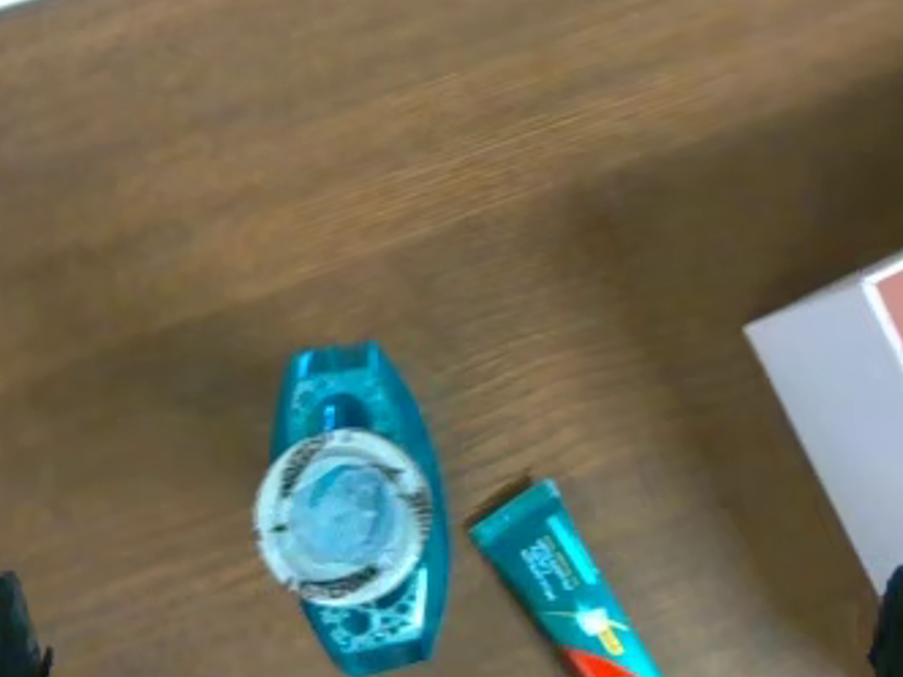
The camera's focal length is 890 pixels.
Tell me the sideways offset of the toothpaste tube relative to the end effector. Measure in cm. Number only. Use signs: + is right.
+2.3
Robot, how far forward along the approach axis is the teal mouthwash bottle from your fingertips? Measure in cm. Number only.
5.6
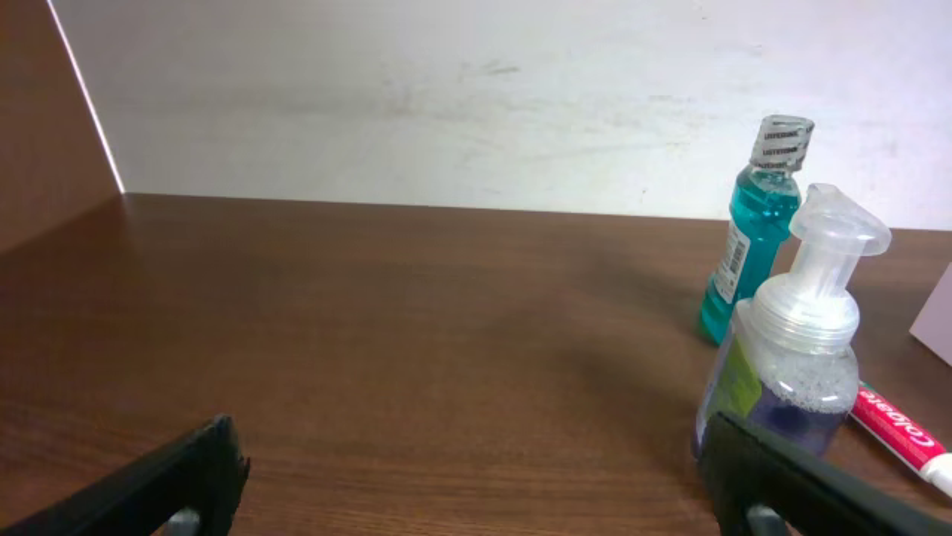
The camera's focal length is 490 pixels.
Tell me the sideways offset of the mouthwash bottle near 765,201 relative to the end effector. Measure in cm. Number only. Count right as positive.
+20.0
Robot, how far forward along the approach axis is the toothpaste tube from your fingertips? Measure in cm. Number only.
15.0
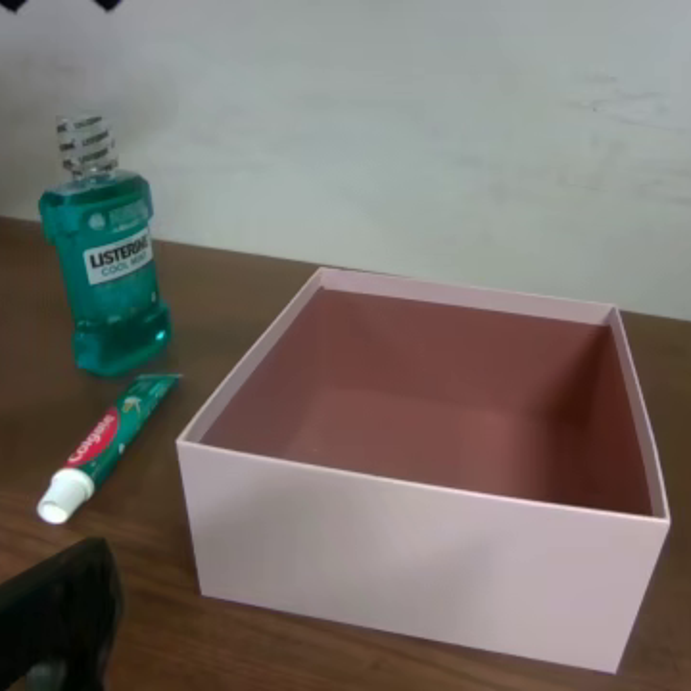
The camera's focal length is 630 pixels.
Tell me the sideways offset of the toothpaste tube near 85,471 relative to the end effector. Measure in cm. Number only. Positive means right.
-18.2
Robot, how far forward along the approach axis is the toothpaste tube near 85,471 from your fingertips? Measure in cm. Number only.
20.3
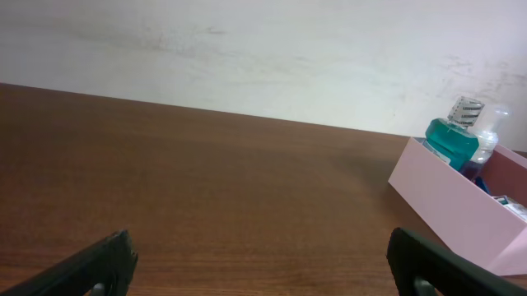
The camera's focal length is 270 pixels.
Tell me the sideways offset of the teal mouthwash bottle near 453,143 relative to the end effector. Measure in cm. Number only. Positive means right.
+26.8
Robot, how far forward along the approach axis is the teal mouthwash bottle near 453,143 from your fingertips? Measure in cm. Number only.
27.2
